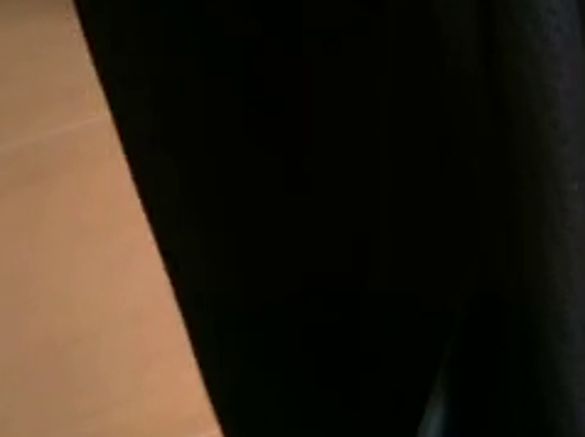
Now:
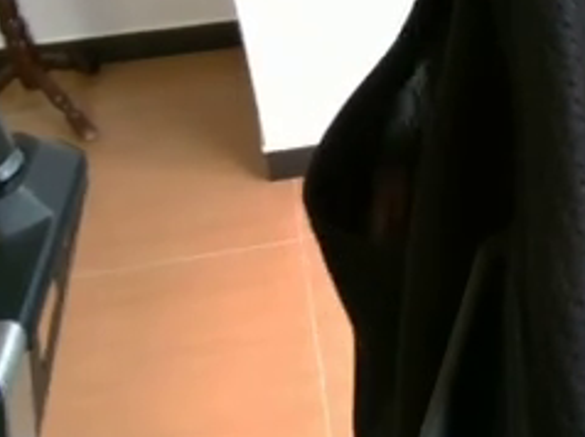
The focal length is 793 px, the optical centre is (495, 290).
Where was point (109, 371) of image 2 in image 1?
[19, 265]
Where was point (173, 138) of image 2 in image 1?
out of view
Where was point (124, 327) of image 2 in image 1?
[23, 213]
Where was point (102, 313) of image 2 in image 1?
out of view
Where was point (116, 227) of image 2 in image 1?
out of view
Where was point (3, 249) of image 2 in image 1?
out of view
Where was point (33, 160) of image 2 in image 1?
out of view
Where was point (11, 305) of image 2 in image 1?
out of view
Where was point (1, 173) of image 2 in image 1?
out of view
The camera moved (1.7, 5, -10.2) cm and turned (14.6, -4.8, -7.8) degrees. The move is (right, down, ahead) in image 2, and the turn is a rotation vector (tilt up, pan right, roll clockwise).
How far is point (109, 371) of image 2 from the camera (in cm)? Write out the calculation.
In image 1: (19, 265)
Lens distortion: too large to triangulate
Depth by eye ≈ 156.1 cm
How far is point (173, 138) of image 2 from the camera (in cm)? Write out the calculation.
In image 1: out of view, so can't triangulate
Depth by eye ≈ 214.9 cm
